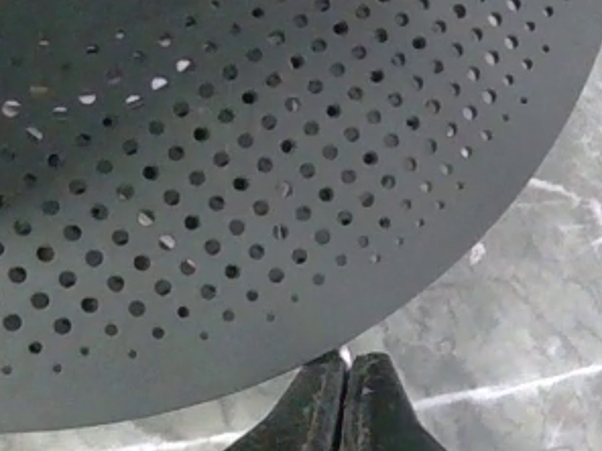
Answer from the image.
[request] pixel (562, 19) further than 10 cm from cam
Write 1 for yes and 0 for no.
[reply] 1
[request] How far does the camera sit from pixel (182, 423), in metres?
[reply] That's 0.193 m.
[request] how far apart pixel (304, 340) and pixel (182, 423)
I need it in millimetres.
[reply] About 71 mm.
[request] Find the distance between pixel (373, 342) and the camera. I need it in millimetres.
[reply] That's 205 mm.
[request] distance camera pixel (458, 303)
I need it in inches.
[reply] 8.3 in from the camera.
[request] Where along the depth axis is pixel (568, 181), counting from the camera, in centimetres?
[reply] It's 22.1 cm away.
